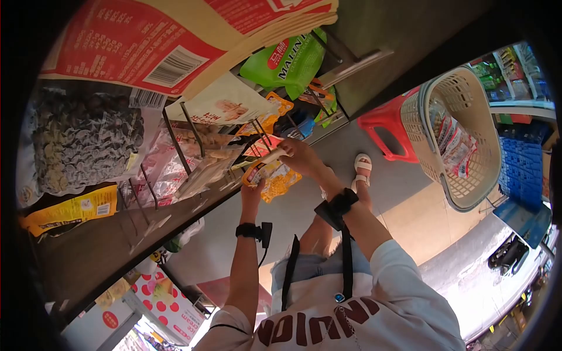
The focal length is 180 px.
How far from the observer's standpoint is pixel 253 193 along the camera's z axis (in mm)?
479

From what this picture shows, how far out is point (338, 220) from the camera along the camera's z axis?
341 millimetres

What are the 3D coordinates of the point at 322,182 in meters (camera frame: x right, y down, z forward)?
(0.059, -0.003, 0.329)

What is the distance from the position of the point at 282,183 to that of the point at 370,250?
361 millimetres

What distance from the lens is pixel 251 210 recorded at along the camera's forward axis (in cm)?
47.2

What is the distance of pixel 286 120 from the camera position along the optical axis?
0.722 metres

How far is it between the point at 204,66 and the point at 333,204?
0.301 metres

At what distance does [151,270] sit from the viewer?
382 millimetres

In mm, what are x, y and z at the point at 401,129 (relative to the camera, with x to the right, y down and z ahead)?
(417, -206, 564)

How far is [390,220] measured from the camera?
1.242 metres

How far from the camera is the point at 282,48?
0.173 meters

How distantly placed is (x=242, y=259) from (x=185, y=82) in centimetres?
38.0

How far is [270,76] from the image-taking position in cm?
20.4

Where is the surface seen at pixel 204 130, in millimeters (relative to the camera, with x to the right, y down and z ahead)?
(-207, -128, 384)

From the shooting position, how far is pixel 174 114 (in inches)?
9.42
